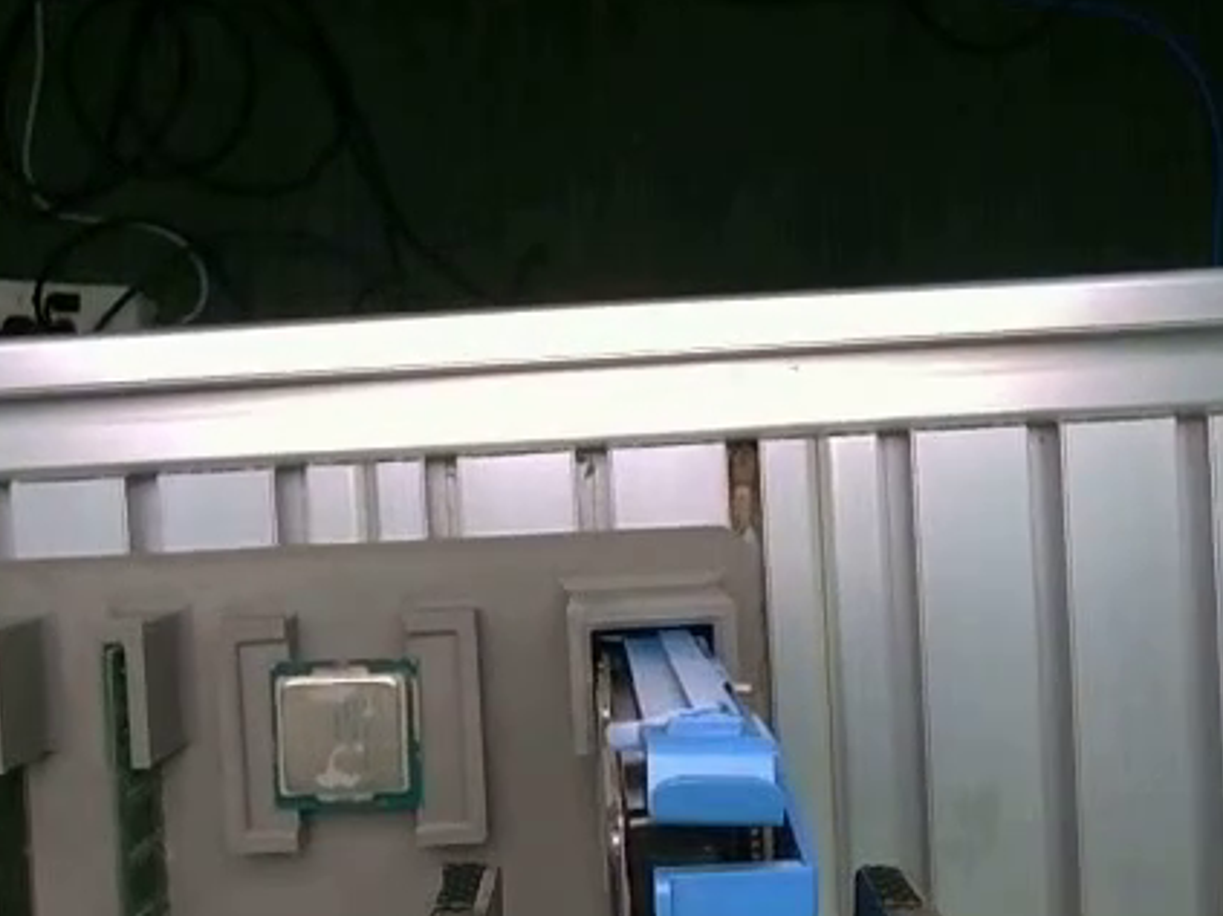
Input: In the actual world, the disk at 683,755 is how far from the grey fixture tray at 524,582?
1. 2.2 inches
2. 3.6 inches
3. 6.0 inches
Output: 3
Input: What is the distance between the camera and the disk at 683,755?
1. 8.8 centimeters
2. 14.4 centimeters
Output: 2
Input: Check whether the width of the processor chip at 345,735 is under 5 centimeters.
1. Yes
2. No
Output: 1
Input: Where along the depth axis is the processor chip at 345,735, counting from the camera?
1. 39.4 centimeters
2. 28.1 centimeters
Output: 2
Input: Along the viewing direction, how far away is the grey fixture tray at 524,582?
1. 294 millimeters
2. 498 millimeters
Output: 1
